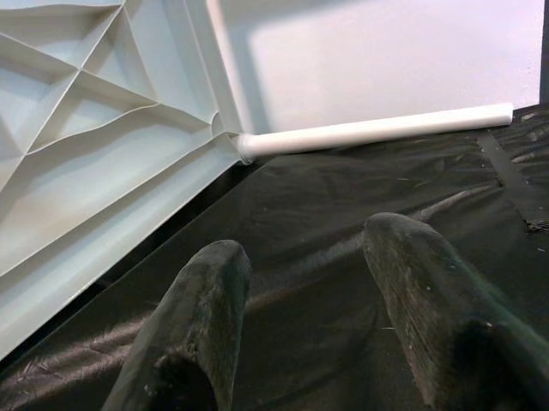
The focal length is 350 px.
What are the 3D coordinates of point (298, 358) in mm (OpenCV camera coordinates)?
(15, 100, 219)

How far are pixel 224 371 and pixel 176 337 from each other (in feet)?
0.049

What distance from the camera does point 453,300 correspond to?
0.061 metres

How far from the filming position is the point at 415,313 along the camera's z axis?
0.223ft

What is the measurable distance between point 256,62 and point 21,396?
573 millimetres

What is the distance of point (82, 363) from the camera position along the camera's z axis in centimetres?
23.0

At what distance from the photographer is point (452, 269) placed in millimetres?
67

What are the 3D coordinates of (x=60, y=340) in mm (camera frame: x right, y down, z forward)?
(-149, 98, 241)

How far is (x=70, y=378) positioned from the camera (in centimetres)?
22.1

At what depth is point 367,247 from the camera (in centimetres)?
9.4

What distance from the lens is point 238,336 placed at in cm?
8.0

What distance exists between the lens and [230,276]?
0.264 feet

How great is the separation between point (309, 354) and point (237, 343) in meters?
0.159

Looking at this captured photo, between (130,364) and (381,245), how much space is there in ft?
0.194

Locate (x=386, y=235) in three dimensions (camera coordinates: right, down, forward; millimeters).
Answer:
(27, 9, 84)

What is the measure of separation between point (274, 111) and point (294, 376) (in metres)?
0.521

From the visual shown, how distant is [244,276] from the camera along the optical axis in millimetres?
92
